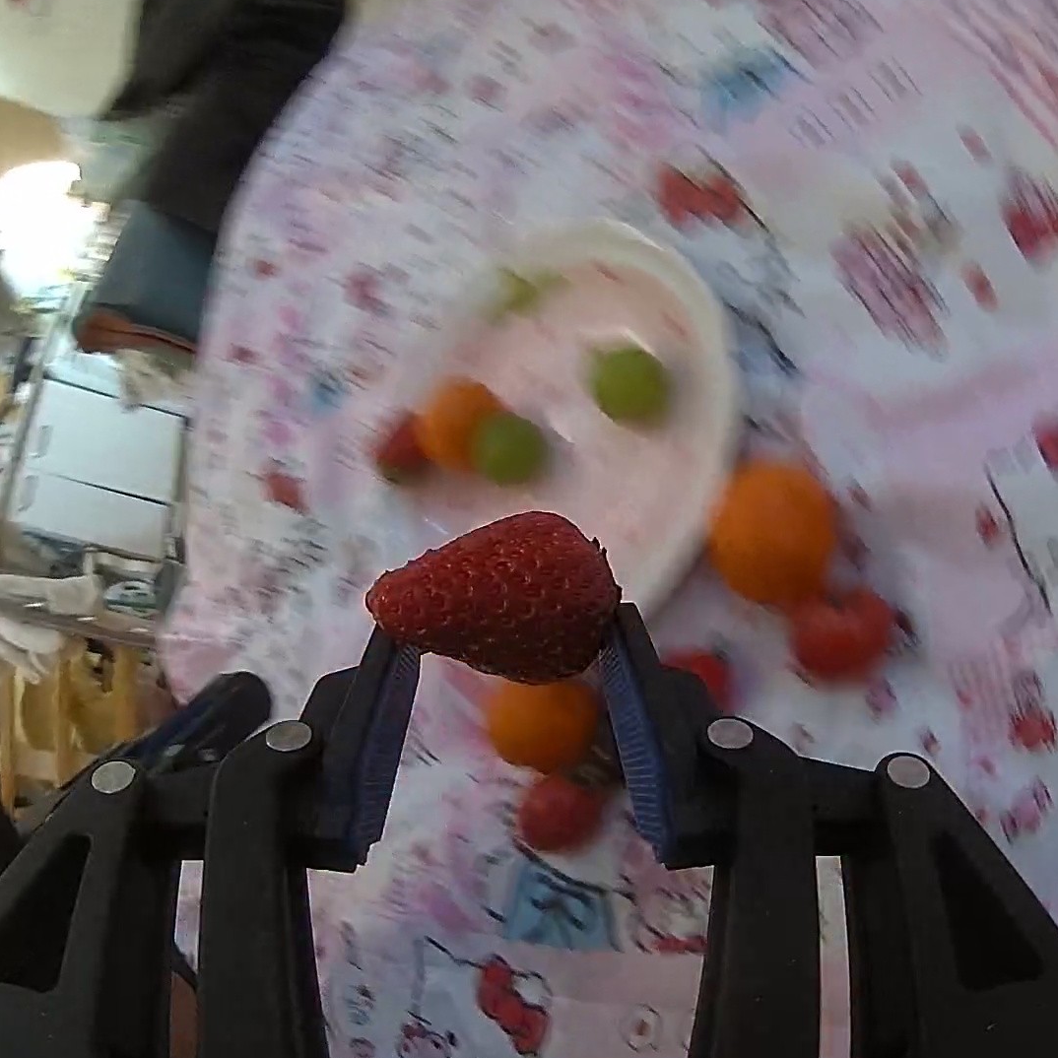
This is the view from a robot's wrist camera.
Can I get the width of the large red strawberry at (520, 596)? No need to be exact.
4 cm
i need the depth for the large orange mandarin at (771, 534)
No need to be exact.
16 cm
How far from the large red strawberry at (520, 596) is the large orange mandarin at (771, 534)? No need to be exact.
9 cm
